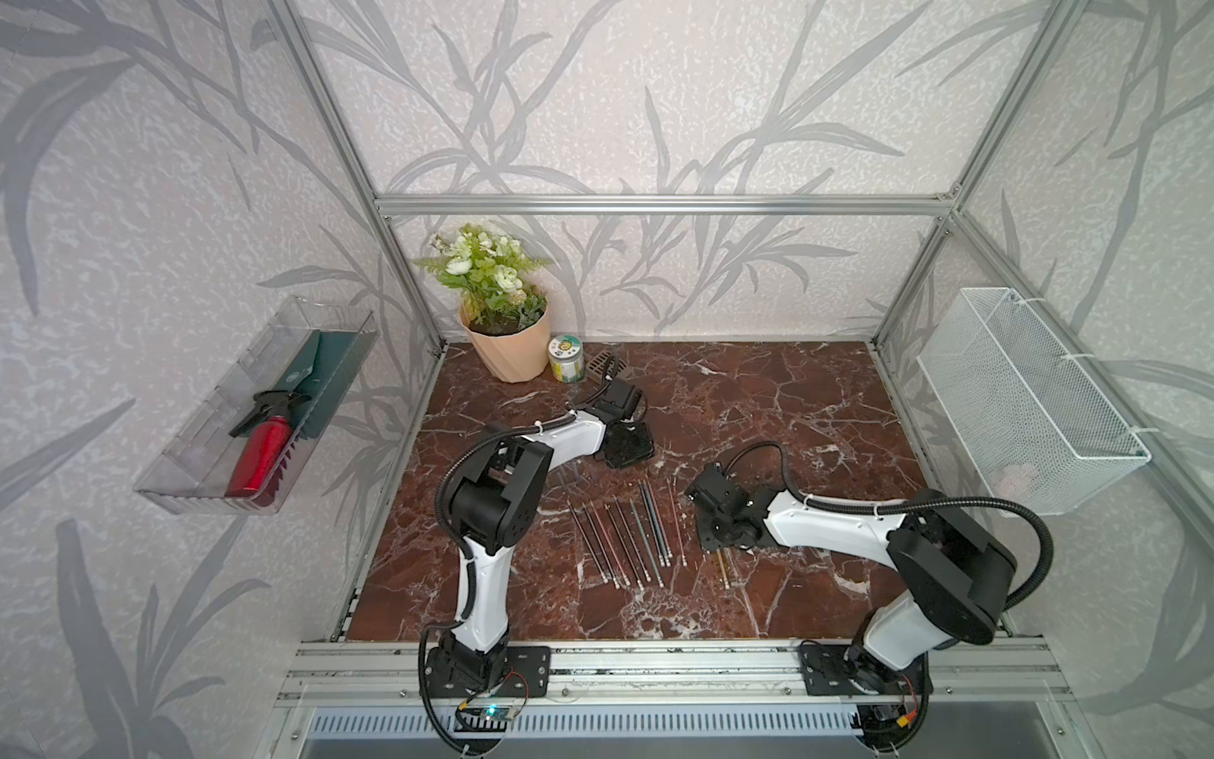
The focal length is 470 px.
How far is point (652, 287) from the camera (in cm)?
115.4
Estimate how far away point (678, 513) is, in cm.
92.5
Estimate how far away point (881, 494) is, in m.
0.953
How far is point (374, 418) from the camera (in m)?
1.003
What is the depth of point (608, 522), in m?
0.913
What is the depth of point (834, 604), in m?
0.823
